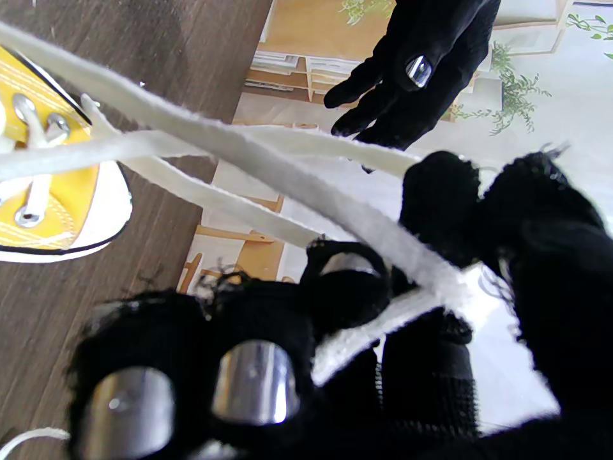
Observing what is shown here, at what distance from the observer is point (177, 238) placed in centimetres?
41.4

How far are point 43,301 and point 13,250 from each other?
0.320ft

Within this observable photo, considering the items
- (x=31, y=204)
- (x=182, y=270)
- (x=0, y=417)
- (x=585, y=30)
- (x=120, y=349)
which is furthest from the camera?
(x=585, y=30)

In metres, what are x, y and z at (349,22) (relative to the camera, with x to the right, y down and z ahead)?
(0.066, -0.323, 0.551)

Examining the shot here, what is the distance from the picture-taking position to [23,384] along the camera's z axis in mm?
214

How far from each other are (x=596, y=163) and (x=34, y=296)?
0.712 meters

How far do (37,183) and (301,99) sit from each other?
0.484 metres

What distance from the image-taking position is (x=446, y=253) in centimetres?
8.2

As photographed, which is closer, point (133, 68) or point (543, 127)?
point (133, 68)

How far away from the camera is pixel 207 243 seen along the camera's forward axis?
1.429 ft

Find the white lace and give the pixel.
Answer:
(243, 153)

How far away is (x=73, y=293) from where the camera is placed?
251mm

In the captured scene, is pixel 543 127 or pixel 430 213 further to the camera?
pixel 543 127

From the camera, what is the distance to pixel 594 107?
1.895 ft

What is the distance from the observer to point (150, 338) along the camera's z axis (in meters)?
0.063

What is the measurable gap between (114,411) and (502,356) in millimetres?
454

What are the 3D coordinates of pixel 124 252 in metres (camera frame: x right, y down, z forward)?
(-0.166, 0.021, 0.309)

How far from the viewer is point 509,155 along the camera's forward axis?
21.91 inches
